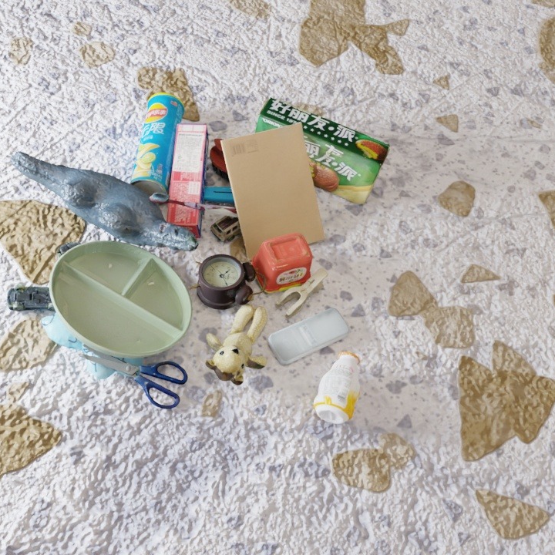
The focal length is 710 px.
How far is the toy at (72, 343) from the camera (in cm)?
109.8
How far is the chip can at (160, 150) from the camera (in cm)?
128.7
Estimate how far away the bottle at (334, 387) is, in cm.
109.1
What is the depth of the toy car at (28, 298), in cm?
112.4
